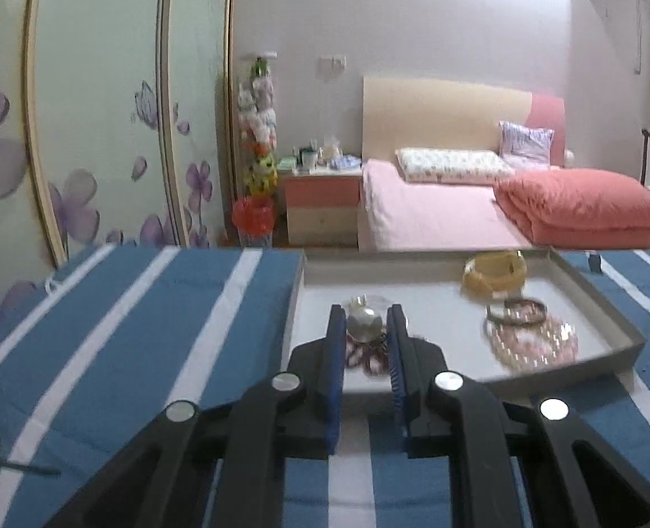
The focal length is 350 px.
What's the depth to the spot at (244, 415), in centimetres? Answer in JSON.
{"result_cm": 7.2}
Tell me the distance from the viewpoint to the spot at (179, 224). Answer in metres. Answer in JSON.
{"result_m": 1.550}
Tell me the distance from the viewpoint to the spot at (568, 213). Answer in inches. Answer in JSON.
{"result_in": 39.8}
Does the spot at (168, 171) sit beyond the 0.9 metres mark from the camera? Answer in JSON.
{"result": true}
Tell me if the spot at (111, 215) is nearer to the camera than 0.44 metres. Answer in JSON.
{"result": false}
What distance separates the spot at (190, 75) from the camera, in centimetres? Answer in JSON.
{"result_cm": 146.9}
